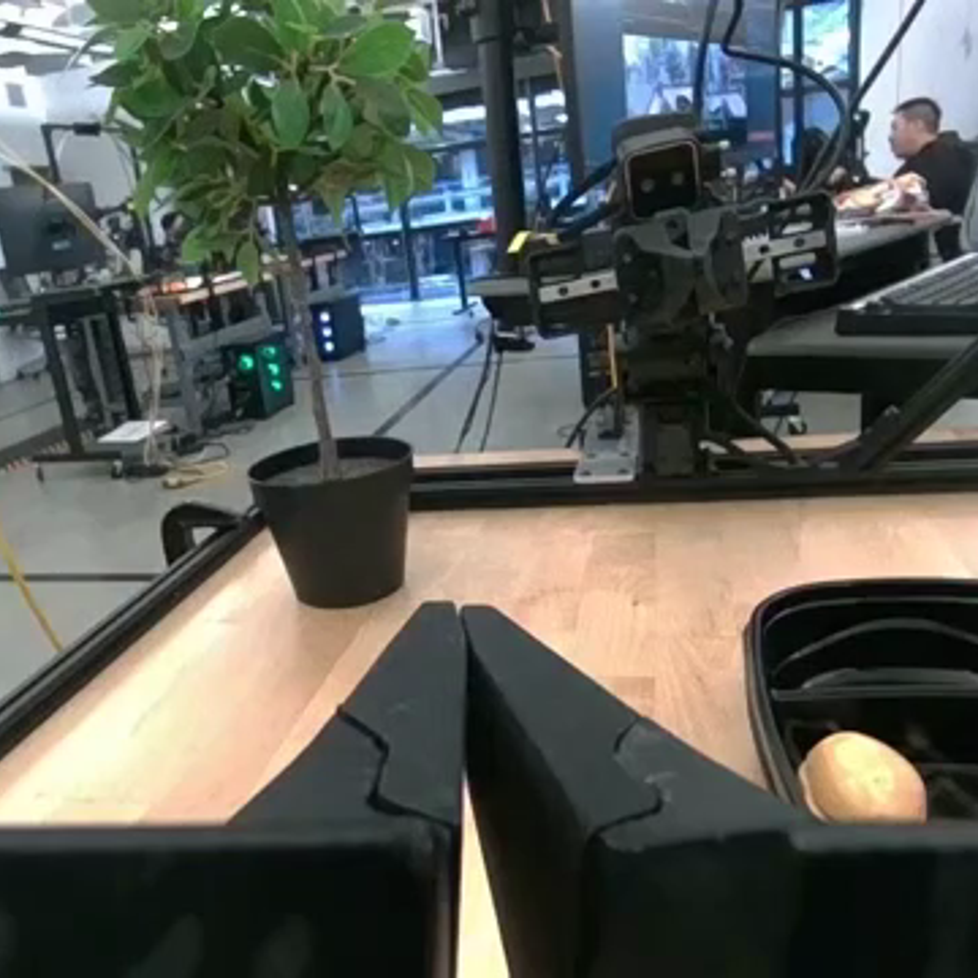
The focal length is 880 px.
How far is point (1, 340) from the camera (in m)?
6.399
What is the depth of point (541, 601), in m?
0.589
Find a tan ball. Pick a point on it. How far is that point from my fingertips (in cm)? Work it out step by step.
Where the fingertips would meet: at (466, 650), depth ≈ 11.0 cm
Tan ball: at (862, 786), depth ≈ 32.0 cm
Forward = object depth - fingertip depth = 32.0 - 11.0 = 21.0 cm
Right of the fingertips ≈ 16.5 cm
Down from the fingertips ≈ 8.7 cm
Distance = √(forward² + right² + down²) = √(21.0² + 16.5² + 8.7²) = 28.1 cm
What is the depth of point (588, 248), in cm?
56.1
